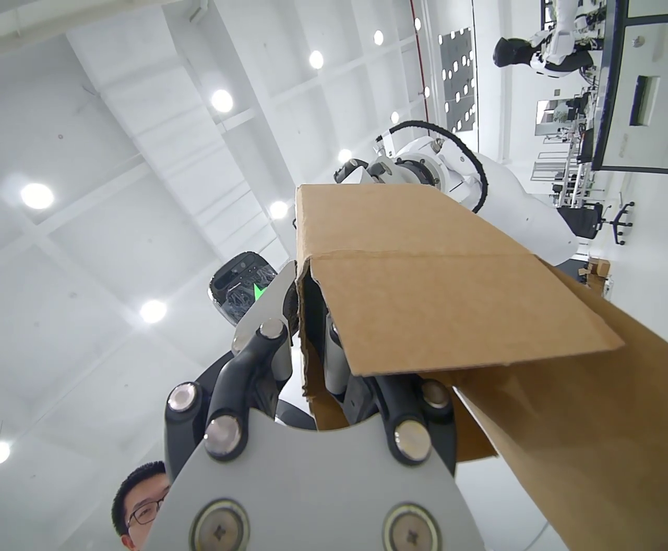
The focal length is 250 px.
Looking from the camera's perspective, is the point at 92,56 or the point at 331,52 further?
the point at 331,52

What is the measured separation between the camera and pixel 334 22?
160.53 inches

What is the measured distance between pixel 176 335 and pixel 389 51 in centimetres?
673.1

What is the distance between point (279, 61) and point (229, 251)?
2971 mm

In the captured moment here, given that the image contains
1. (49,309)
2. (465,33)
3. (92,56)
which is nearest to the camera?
(92,56)

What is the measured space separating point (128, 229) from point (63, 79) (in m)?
1.729

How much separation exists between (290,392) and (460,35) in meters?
8.670

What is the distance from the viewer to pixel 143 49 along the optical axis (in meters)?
2.444

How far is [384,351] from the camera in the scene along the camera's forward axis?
0.072 metres

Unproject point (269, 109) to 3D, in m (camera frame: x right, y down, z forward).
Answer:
(-0.732, -2.296, 3.525)

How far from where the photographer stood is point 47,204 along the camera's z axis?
100.47 inches

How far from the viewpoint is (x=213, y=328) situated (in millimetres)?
3841

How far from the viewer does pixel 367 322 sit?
0.080m

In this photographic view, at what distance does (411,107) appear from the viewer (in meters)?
5.847

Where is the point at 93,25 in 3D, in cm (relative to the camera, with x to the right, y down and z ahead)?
(-221.6, -241.6, 216.8)

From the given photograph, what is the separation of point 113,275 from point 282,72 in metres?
3.685

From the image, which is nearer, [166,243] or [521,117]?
[166,243]

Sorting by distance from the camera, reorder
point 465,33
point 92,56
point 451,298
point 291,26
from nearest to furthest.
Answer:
point 451,298, point 92,56, point 291,26, point 465,33

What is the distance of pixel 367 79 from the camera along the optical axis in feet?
15.674

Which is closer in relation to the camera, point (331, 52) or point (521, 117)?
point (331, 52)

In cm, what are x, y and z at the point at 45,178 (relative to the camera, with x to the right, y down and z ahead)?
(-293.1, -98.0, 250.4)

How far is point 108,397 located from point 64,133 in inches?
126.01

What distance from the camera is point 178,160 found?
2.793 metres
